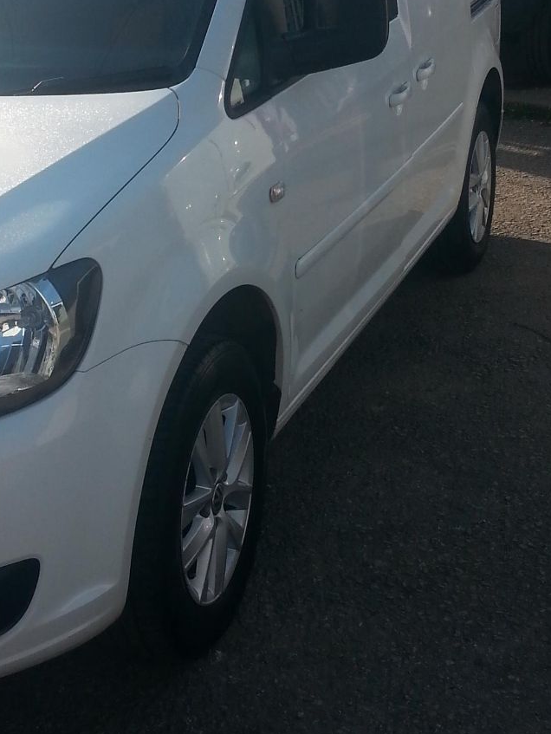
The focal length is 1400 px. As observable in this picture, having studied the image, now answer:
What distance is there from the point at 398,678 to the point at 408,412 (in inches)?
56.9

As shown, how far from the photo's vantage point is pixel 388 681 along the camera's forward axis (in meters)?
3.04

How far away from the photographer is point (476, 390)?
4.56 metres

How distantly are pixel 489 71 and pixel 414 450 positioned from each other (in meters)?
1.85

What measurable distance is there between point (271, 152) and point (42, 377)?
97 cm

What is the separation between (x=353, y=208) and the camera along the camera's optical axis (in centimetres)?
365

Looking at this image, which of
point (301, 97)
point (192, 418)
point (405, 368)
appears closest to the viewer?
point (192, 418)

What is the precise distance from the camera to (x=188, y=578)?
9.49 ft

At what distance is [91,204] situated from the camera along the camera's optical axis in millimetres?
2472

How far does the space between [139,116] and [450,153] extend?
7.34 feet

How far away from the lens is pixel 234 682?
3.03 metres

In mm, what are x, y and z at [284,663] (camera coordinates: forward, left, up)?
(3106, -17, -645)

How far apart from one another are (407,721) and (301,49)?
1466 mm

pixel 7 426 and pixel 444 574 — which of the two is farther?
pixel 444 574

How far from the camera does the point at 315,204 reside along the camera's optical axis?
3.35 metres

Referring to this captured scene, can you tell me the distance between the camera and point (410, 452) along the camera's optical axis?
13.5 feet

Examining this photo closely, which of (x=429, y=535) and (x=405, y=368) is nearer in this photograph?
(x=429, y=535)

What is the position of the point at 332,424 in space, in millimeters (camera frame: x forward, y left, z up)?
(4306, -171, -172)

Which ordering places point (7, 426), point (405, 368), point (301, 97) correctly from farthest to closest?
point (405, 368)
point (301, 97)
point (7, 426)

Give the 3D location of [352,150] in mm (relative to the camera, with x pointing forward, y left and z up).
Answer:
(3594, -197, 558)

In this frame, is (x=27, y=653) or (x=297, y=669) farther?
(x=297, y=669)

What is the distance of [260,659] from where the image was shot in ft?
10.2

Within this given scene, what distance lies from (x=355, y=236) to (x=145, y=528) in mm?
1347
